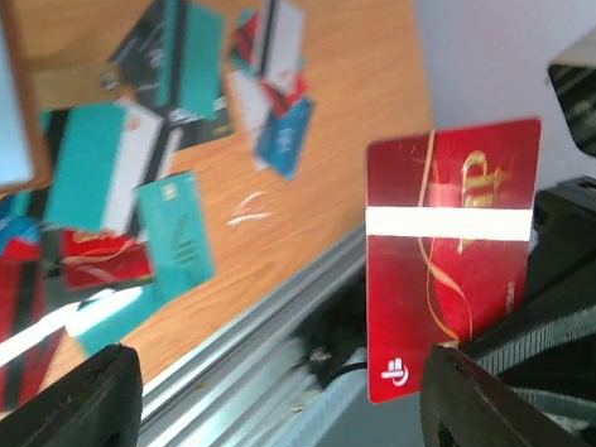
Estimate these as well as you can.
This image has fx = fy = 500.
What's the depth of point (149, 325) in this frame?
Roughly 34.4 centimeters

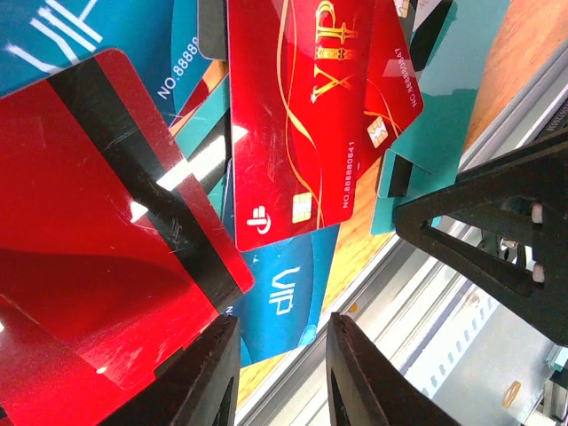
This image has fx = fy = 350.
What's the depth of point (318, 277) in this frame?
Roughly 14.6 centimeters

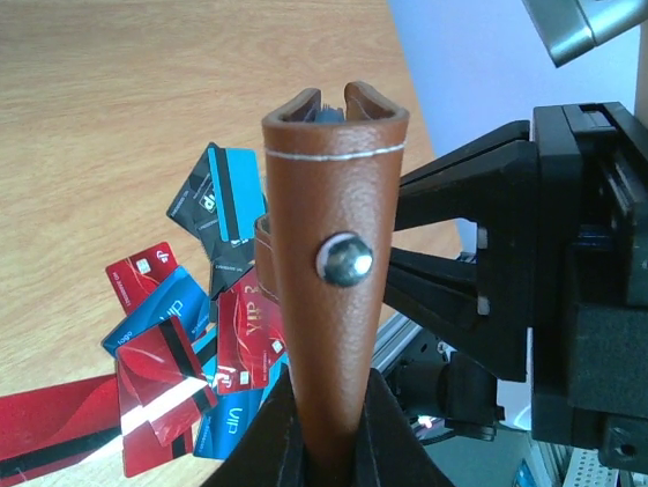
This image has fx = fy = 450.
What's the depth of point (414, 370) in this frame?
Roughly 53.0 centimeters

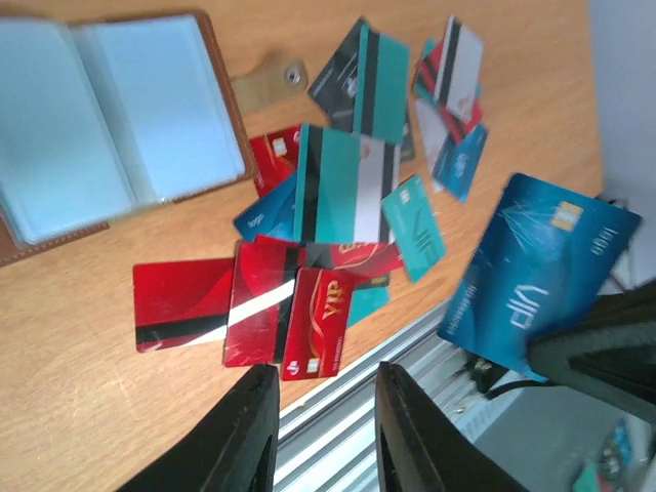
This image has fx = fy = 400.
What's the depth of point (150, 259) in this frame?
Roughly 23.9 centimeters

